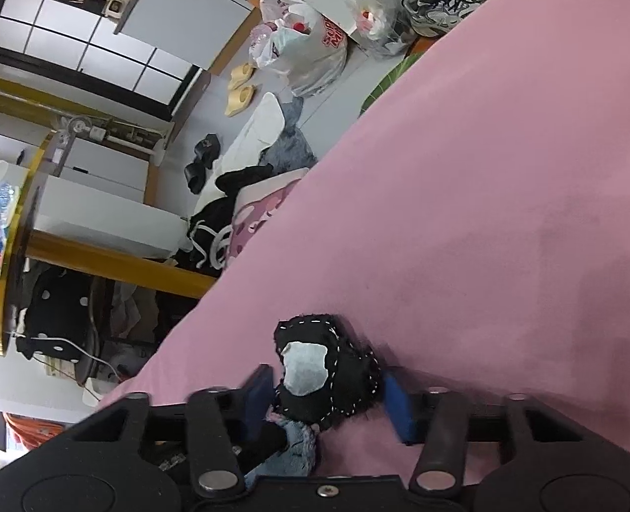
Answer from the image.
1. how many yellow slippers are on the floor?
there are two yellow slippers on the floor.
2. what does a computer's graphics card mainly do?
it mainly handles drawing the images and video that show up on the screen.
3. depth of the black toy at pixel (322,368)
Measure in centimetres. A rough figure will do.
14 centimeters.
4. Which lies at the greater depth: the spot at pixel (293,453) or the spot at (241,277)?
The spot at (241,277).
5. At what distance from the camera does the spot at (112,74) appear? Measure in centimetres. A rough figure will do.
220 centimeters.
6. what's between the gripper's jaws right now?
a small black stitched fabric thing with a pale patch on it is between the jaws.
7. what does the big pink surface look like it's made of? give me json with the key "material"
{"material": "fabric"}
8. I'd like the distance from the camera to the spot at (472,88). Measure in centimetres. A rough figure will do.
14 centimeters.
